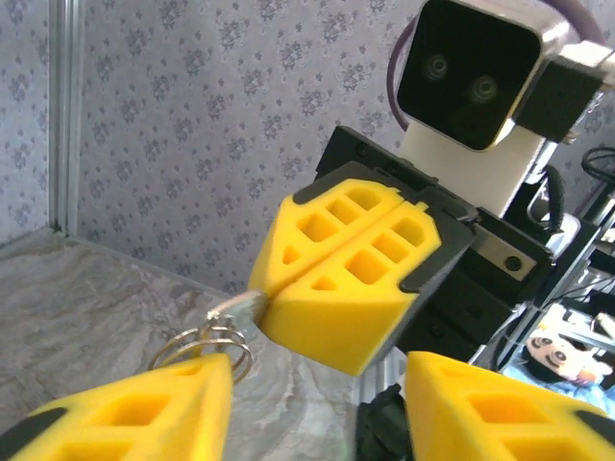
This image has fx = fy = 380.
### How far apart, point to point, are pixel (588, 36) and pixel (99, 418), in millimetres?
172 millimetres

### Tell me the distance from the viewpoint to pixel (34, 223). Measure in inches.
31.9 inches

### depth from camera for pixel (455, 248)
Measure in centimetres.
11.8 centimetres

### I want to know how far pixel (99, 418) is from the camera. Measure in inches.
2.5 inches

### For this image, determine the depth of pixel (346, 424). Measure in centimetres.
61.0 centimetres

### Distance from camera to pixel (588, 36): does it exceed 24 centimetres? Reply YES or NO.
NO

